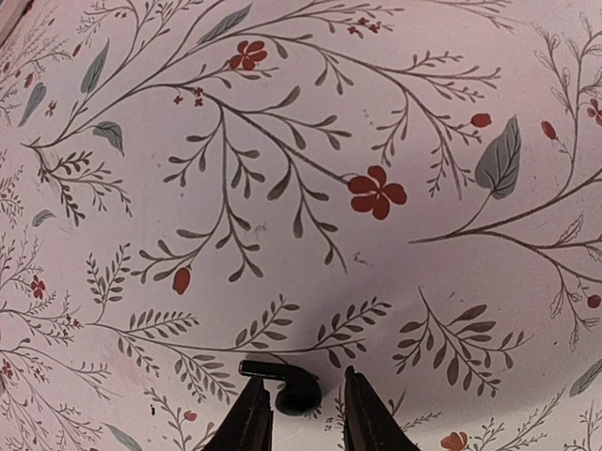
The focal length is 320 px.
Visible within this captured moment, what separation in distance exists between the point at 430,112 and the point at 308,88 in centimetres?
4.5

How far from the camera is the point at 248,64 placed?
0.117m

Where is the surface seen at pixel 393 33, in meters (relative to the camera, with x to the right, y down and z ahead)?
(0.036, -0.075, 0.108)

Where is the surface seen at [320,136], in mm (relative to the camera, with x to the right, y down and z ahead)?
(6, -31, 111)

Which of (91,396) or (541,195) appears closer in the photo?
(541,195)

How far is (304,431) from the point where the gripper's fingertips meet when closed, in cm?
3.2

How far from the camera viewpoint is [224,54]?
0.119m

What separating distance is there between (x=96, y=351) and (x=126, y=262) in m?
0.052

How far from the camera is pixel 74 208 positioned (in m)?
0.130

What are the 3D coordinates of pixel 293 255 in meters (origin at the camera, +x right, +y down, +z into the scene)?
(-0.003, 0.011, 0.111)

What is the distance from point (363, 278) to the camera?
0.106m

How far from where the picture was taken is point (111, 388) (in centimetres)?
12.3

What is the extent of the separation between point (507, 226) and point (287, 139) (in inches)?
3.37

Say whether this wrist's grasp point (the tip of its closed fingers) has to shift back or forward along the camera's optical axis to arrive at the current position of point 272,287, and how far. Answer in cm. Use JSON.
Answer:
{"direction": "forward", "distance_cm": 1.8}

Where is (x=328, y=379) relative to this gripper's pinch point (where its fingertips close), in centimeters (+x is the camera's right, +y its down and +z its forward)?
(0.8, 0.4, 1.3)

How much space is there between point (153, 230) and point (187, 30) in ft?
0.303

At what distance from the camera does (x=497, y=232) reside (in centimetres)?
9.9

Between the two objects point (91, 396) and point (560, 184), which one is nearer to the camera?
point (560, 184)

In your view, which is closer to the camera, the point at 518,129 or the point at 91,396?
the point at 518,129

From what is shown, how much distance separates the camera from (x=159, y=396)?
0.118m

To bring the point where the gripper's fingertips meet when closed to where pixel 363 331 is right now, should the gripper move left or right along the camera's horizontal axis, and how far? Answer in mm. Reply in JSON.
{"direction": "right", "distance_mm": 20}

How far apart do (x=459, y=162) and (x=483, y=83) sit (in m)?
0.035

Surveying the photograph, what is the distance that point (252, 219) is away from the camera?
114 millimetres

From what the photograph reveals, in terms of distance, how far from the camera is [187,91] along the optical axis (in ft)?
0.398
